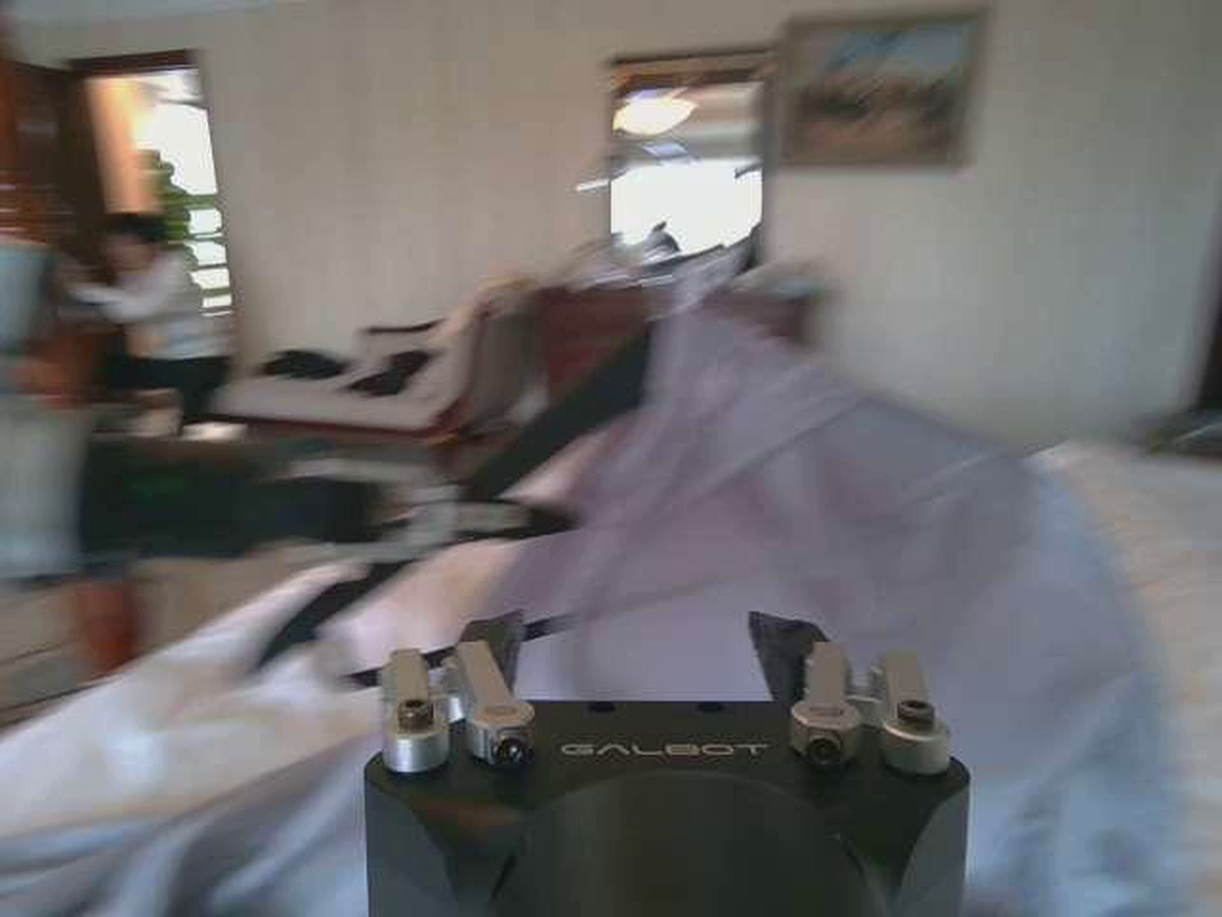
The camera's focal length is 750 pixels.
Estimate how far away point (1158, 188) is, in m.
2.99
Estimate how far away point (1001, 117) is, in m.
3.08
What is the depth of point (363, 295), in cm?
416.2
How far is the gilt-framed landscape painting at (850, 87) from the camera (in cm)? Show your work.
Real size ~ 79.7 cm
Opposite edges: (778, 87), (972, 87)
Size in pixels = 972 - 778 = 194 px
Distance = focal length * real size / size in pixels = 750 * 79.7 / 194 = 308.1 cm
